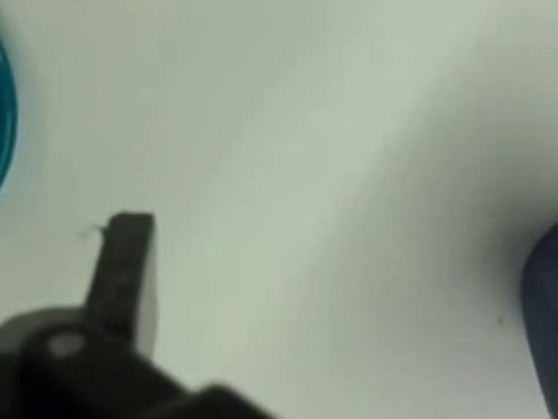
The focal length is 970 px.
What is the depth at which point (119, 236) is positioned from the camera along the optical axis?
0.14 metres

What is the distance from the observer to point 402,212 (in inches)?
11.67

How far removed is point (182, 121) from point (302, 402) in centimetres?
9.9

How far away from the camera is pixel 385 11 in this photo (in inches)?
10.84

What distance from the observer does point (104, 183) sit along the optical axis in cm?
28.6

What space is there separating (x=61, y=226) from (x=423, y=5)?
4.88 inches

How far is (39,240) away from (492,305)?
0.14 meters

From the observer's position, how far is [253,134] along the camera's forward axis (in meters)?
0.28

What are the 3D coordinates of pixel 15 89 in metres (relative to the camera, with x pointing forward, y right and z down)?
(0.260, -0.072, -0.033)

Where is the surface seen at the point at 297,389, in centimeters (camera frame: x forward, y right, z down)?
(31.4, 0.5, 5.6)

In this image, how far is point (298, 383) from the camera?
313 mm

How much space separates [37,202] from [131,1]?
0.217 ft

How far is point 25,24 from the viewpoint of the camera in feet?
0.88

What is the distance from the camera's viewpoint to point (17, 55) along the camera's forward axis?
10.66 inches

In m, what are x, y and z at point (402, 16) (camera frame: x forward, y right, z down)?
(0.276, 0.035, -0.055)

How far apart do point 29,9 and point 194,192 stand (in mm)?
71

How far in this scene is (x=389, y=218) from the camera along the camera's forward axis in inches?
11.68
